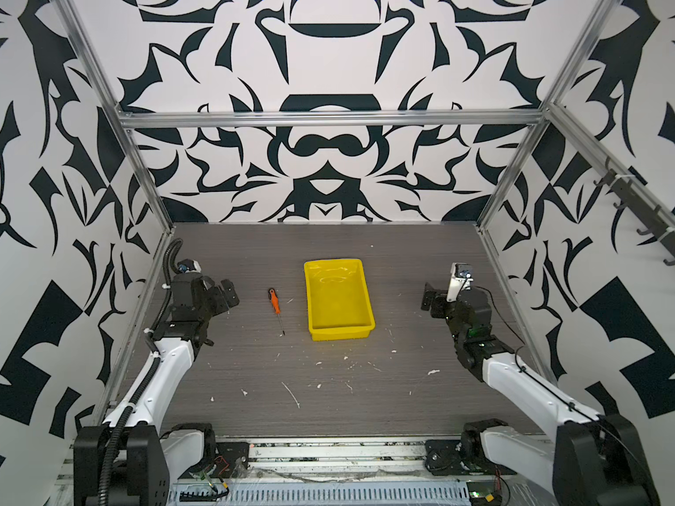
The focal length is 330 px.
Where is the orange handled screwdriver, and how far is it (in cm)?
(276, 304), 100.3 cm
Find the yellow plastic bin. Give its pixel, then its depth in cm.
(339, 302), 102.5 cm
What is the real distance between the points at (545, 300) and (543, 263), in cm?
10.6
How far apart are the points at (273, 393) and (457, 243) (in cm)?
82.3
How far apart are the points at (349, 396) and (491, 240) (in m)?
0.81
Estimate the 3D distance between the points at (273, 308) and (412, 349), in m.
0.41
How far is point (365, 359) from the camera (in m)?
0.91
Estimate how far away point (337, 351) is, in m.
0.93
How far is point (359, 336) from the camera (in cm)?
93.7
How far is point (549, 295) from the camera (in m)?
0.94
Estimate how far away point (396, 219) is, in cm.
127.6
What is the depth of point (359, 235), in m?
1.23
